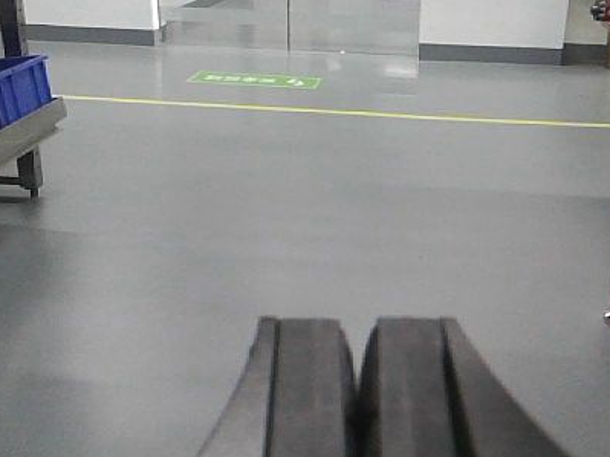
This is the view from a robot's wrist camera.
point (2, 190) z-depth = 2.71m
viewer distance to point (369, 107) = 3.73m
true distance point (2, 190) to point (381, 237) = 1.35m
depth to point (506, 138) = 3.28m
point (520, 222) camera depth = 2.43m
